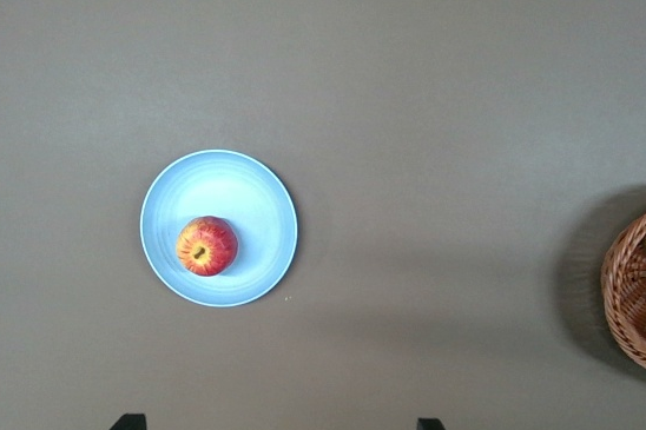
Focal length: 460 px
Would rotating the camera to the left push the blue plate located at (225, 184) further from the centre of view? Answer: No
Which half of the photo could be discarded by mistake without losing the apple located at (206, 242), right or left? Answer: Right
If the image were rotated by two quarter turns, would the apple sit on the left or right? Answer: Right
If a robot planned a grasp for the blue plate located at (225, 184) assuming it was the size of the apple, would it overestimate or underestimate the object's width? Answer: Underestimate
